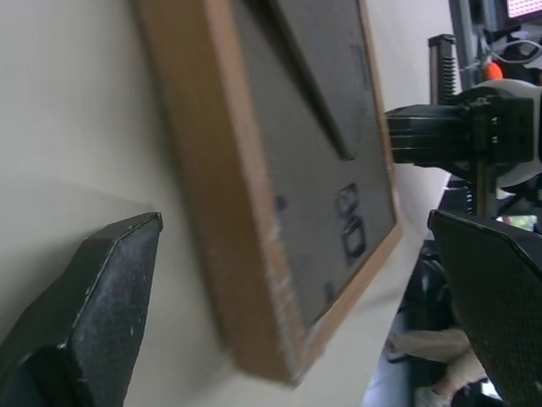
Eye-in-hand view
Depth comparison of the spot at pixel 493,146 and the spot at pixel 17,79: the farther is the spot at pixel 493,146.
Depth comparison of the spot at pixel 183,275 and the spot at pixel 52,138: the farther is the spot at pixel 183,275.
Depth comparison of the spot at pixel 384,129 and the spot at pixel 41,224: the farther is the spot at pixel 384,129.
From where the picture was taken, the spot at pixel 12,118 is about 73 millimetres away.
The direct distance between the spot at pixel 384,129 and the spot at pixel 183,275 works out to 141 millimetres.
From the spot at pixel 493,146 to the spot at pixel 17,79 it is 243 millimetres.
